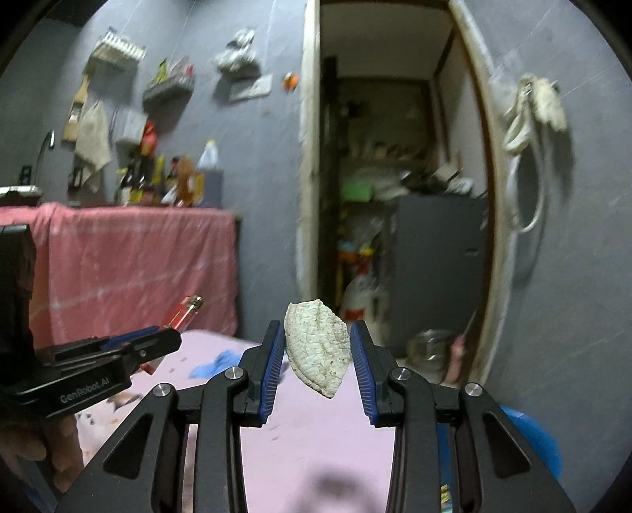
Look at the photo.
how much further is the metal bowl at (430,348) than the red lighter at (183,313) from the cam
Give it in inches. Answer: The distance from the camera to the metal bowl at (430,348) exceeds that to the red lighter at (183,313) by 29.2 inches.
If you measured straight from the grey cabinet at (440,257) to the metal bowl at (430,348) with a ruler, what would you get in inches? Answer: Taking depth into account, the grey cabinet at (440,257) and the metal bowl at (430,348) are 17.3 inches apart.
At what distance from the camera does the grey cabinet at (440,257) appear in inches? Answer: The distance from the camera to the grey cabinet at (440,257) is 42.6 inches.
